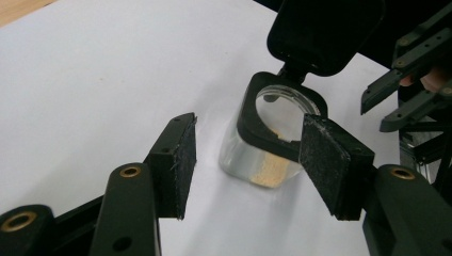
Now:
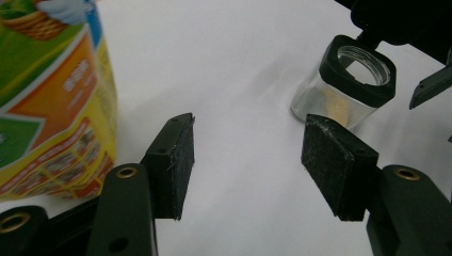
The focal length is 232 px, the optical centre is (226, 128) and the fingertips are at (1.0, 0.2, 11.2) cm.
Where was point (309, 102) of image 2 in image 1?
[238, 155]
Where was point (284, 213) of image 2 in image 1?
out of view
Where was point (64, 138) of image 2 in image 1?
out of view
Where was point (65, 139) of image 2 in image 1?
out of view
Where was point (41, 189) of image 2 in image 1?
out of view
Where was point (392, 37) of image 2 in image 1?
[320, 67]
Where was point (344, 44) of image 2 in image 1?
[265, 85]
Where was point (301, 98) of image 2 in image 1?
[228, 151]
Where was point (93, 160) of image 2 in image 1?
out of view
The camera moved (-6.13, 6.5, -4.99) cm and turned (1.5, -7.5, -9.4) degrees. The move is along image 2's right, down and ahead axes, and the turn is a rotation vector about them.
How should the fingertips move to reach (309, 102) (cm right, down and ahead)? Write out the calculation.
Same point in image 1: (238, 155)
Lens distortion: small
With the camera's turn undone = (238, 155) rotated by (-1.5, 7.5, 9.4) degrees = (264, 166)
Shift in y = 166 - 102 = 64 px
Pixels from centre = 166 - 128 = 38 px
Depth = (focal length · move down - pixels from centre · move ahead) / shift = (232 · 6.5 - 38 · (-4.99)) / 64 = (1508 - (-189.62)) / 64 = 1697.62 / 64 = 26.5 cm
Right of the camera = (x - centre x) · depth / focal length = (309 - 226) · 26.5 / 232 = 9.5 cm
Down from the camera = (y - centre y) · depth / focal length = (102 - 128) · 26.5 / 232 = -3.0 cm
From the fingertips = (right, down, depth) - fingertips = (9.5, -3.0, 26.5) - (1.0, 0.2, 11.2) = (8.5, -3.2, 15.3) cm
Would closing now pinch that exact spot? no
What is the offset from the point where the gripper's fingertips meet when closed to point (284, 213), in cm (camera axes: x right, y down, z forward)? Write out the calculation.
Same point in image 1: out of view, so can't triangulate
Estimated depth ≈ 21.9 cm
Right of the camera = (x - centre x) · depth / focal length = (284 - 226) · 21.9 / 232 = 5.5 cm
Down from the camera = (y - centre y) · depth / focal length = (213 - 128) · 21.9 / 232 = 8.0 cm
From the fingertips = (right, down, depth) - fingertips = (5.5, 8.0, 21.9) - (1.0, 0.2, 11.2) = (4.5, 7.8, 10.7) cm
Would closing now pinch that exact spot? no
